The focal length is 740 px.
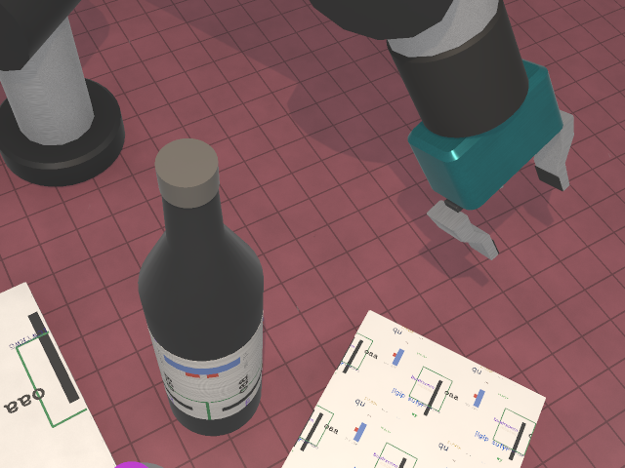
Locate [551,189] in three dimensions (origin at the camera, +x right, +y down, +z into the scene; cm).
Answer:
(24.0, -4.5, 74.2)

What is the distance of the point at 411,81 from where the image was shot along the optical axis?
17.70 inches

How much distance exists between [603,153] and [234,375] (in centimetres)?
48.7

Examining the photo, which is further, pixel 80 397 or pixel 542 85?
pixel 80 397

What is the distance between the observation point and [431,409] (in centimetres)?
58.5

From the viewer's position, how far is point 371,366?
0.602 metres

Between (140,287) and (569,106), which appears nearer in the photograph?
(140,287)

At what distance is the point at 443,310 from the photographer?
66.0 centimetres

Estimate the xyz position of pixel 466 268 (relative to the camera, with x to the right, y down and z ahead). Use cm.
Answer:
(14.3, 3.2, 68.5)

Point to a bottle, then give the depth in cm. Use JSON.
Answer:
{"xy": [202, 297], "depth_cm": 41.3}

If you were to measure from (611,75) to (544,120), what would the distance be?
0.400 m

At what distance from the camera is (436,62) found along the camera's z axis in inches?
16.73

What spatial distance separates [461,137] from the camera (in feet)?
1.550

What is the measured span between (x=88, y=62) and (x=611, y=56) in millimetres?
593

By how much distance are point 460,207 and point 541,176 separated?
99 mm

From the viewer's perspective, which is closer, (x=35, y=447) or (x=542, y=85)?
(x=542, y=85)

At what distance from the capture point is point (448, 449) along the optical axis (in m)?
0.568

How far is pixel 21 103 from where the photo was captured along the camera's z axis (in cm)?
64.4
